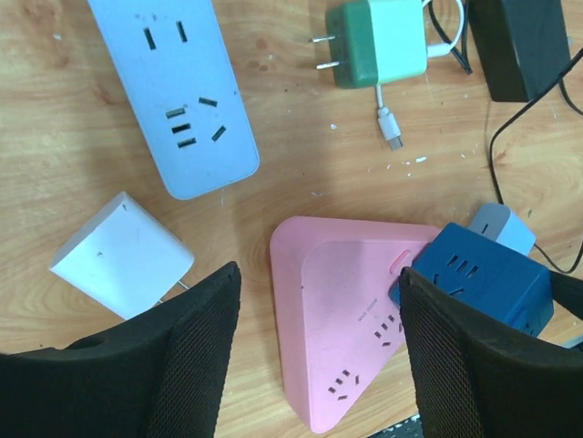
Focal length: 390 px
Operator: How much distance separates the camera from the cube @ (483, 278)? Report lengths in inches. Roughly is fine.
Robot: 8 in
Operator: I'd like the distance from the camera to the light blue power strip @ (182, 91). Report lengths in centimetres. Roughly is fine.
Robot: 16 cm
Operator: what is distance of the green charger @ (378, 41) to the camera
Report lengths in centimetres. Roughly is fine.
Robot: 19 cm
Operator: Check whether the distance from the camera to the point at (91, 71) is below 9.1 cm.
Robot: Nope
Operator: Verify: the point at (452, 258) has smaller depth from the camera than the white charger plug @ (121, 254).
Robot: Nope
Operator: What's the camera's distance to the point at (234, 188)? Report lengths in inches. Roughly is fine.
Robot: 8 in
